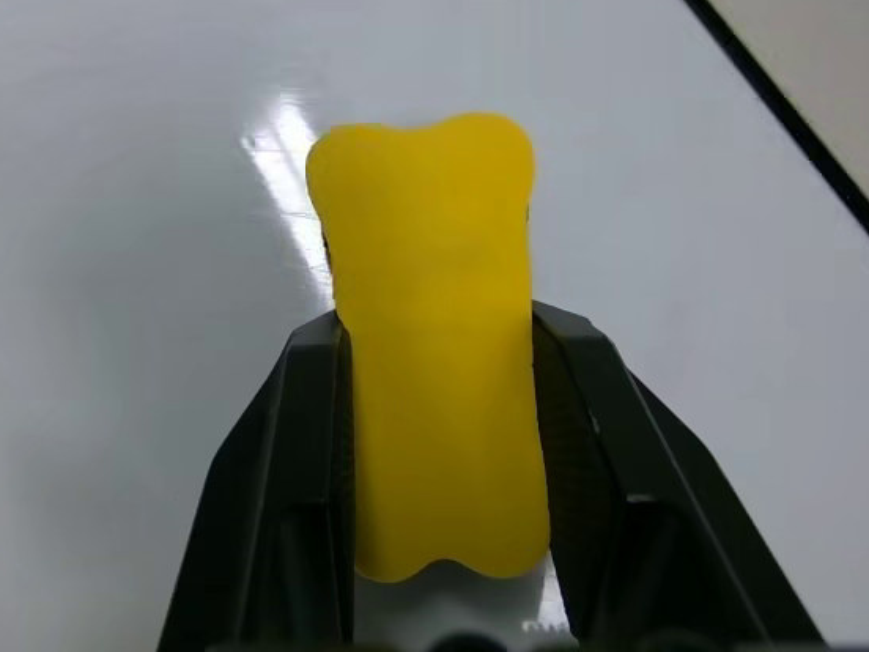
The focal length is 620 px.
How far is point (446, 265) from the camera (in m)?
0.090
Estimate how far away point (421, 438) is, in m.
0.084
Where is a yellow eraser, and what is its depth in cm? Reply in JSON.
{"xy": [421, 207], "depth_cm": 9.3}
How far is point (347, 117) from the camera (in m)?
0.132
